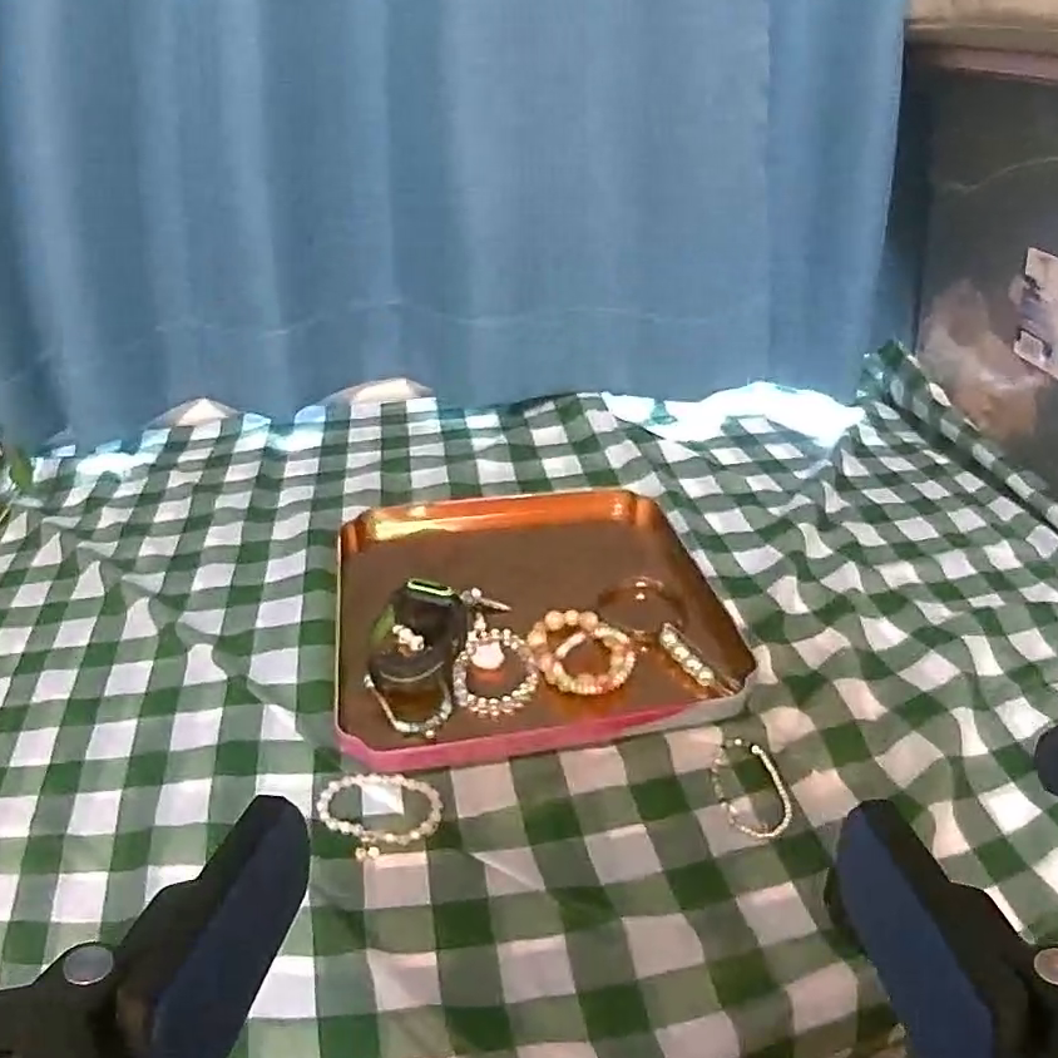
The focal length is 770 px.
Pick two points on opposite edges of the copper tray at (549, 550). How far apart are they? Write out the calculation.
True span ≈ 26.0 cm
Edge pixels: (337, 645), (723, 605)
Span in pixels = √((723 − 337)² + (645 − 605)²) = 388 px
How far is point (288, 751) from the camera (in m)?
0.411
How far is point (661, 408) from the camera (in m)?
0.796
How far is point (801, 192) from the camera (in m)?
0.669
